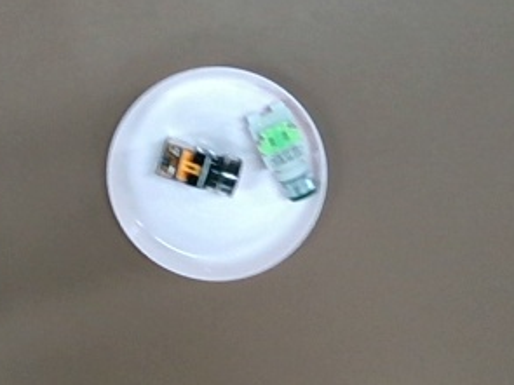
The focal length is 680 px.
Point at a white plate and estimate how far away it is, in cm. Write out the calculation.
Position in the image: (202, 234)
Opposite edges: (107, 174), (326, 174)
Span in the image = 326 - 107 = 219 px
True span ≈ 18.6 cm
Distance from the camera = focal length * true span / span in the image = 680 * 18.6 / 219 = 57.8 cm
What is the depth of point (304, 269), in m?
0.60
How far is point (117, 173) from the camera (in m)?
0.57
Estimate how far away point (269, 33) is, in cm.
56.4
